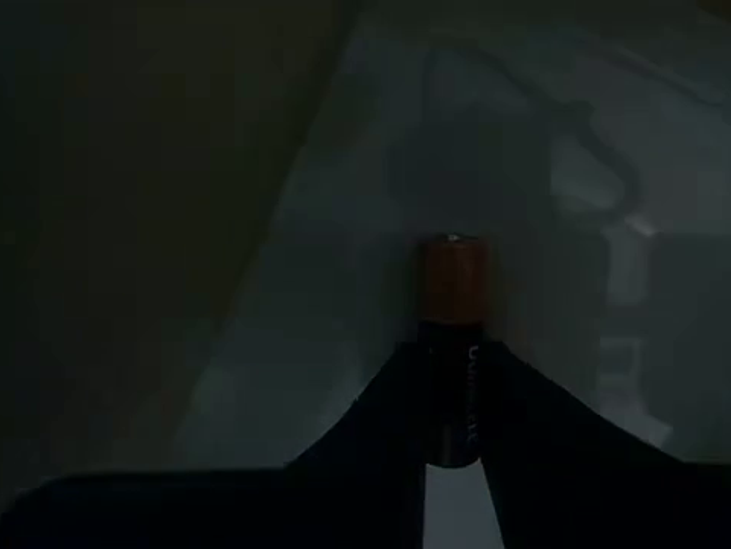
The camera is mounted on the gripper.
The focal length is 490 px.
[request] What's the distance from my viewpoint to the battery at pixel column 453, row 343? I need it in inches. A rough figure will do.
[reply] About 4 in from the camera.
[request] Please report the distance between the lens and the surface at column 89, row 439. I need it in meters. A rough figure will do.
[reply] Close to 0.13 m.
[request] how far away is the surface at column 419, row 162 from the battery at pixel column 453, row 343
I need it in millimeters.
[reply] Looks like 38 mm.
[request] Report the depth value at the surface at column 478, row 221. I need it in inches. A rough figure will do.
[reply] 4 in, roughly.
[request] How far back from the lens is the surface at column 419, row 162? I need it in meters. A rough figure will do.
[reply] Roughly 0.10 m.
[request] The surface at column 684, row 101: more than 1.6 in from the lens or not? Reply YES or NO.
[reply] YES
